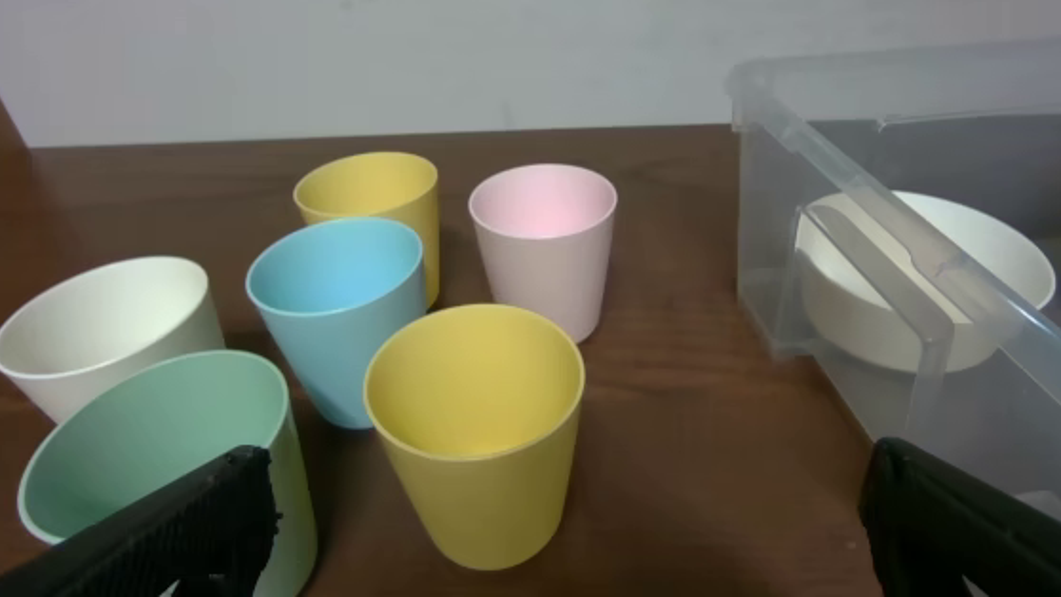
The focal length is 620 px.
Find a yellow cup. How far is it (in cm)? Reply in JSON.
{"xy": [478, 371], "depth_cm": 25.3}
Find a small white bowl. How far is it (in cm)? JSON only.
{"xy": [858, 322], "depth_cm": 26.3}
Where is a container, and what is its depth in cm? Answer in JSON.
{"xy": [963, 122], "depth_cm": 34.5}
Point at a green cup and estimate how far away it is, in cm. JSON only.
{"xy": [202, 405], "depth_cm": 23.3}
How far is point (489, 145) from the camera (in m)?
0.571
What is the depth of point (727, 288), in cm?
38.5
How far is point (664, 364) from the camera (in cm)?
33.3
